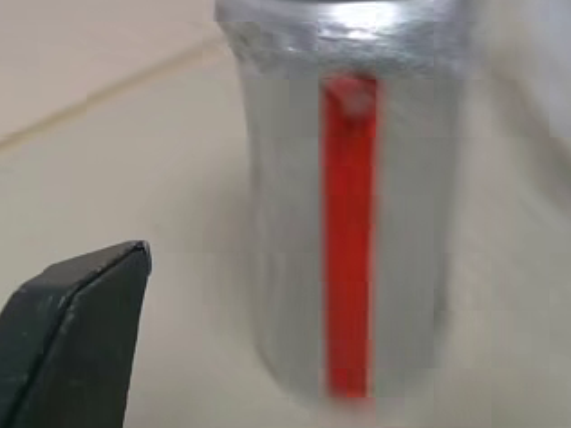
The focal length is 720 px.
**Question:** Is point (x=302, y=331) at less than 200 millimetres from the camera? True or false?
**Answer:** True

**Question:** How far is point (x=355, y=329) from me, looking through this camera?
**Answer:** It's roughly 163 millimetres from the lens.

**Question:** the depth at point (x=376, y=288)?
**Answer:** Maybe 160 millimetres.

**Question:** Estimate the depth separation of point (x=35, y=159) relative to point (x=37, y=403).
**Answer:** Point (x=35, y=159) is 194 millimetres farther back.

